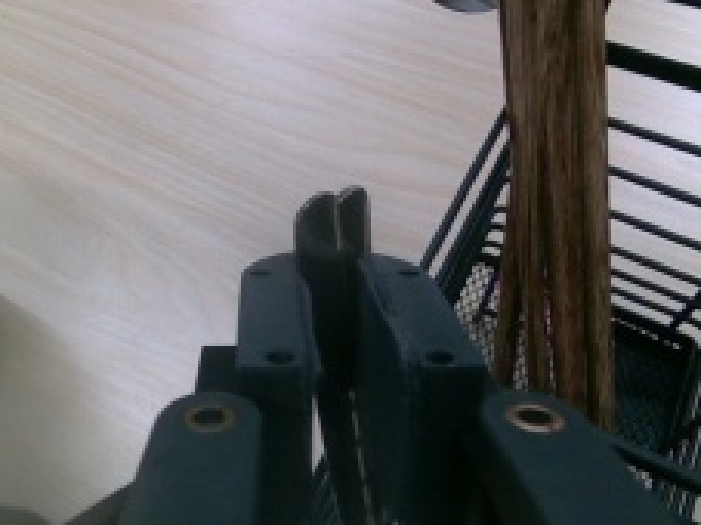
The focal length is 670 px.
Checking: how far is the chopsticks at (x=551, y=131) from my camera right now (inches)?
About 6.6 in.

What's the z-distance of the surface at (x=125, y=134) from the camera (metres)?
About 0.331 m.

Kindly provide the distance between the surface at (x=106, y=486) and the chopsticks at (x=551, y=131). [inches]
About 7.4 in.

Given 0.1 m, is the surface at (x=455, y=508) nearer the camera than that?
Yep.

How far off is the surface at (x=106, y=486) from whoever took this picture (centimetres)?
About 23.2 cm.

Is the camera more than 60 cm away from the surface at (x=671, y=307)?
Nope.

